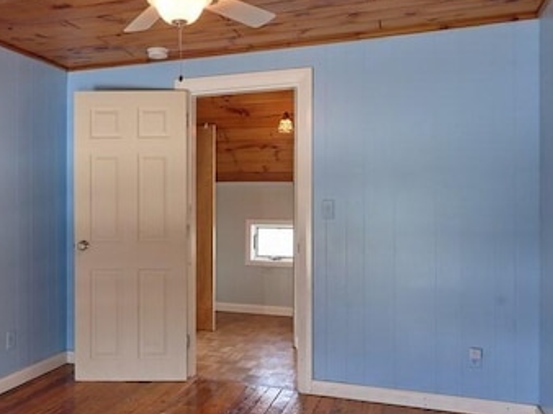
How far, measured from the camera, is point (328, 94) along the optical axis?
144 inches

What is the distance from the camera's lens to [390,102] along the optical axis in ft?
11.6

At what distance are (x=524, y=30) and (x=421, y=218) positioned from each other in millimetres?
1174

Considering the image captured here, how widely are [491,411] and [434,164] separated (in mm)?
1502

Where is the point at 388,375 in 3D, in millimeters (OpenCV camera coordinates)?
(701, 1073, 3432)

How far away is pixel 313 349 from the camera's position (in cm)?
358

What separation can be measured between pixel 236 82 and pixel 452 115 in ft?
4.63

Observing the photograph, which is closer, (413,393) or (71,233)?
(413,393)

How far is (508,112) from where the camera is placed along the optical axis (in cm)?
335

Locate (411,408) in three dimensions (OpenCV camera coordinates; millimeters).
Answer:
(826, 1250, 3346)

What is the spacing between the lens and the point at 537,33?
3.34 metres

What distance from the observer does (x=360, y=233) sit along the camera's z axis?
353cm

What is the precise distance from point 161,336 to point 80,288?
26.7 inches

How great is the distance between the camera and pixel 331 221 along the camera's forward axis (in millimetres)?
3601

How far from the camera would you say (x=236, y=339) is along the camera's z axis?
17.2 feet

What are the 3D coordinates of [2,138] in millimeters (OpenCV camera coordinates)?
(-1798, -448, 3450)

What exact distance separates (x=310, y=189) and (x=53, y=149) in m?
1.95

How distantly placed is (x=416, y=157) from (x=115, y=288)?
2.20 metres

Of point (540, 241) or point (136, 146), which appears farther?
point (136, 146)

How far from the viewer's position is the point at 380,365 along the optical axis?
3451mm

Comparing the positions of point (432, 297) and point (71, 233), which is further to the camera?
point (71, 233)
